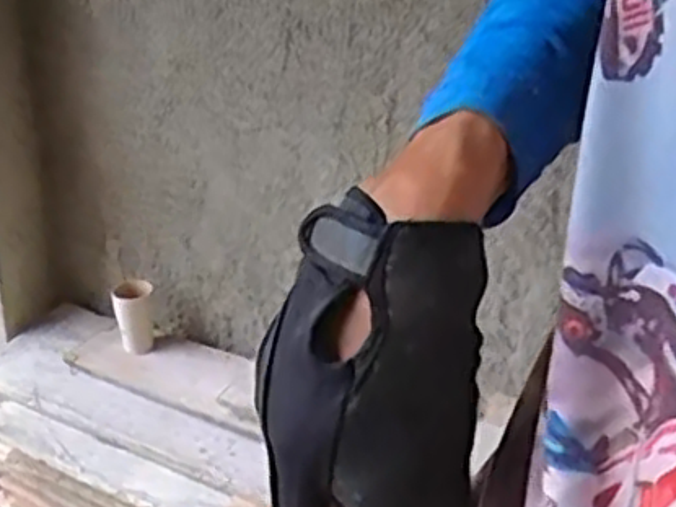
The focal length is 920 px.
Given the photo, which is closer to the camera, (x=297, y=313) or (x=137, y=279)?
(x=297, y=313)

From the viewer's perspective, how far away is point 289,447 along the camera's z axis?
0.364m

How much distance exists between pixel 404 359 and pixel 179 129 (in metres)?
1.298

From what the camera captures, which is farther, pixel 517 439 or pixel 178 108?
pixel 178 108

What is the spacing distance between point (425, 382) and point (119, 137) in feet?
4.456

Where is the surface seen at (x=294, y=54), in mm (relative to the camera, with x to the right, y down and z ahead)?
(-73, -302, 1449)

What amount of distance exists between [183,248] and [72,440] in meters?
0.401

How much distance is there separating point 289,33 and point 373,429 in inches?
45.64

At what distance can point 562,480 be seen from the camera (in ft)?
1.017

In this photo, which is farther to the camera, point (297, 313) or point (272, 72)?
point (272, 72)

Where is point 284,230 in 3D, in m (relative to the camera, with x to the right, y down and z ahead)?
(-0.097, -0.039, 1.619)

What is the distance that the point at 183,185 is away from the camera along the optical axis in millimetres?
1607

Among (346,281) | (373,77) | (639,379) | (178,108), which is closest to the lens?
(639,379)

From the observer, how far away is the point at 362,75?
4.631ft

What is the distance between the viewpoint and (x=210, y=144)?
156.8 cm

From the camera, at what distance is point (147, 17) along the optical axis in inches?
60.33

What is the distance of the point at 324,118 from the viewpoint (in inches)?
57.33

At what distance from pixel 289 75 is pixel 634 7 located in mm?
1214

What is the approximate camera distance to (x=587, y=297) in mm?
298

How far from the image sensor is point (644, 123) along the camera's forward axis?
0.920ft

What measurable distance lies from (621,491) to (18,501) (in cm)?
154.1

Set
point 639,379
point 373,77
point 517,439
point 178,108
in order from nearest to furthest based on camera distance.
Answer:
point 639,379, point 517,439, point 373,77, point 178,108

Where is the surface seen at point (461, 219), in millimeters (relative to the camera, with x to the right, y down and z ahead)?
(44, -12, 368)
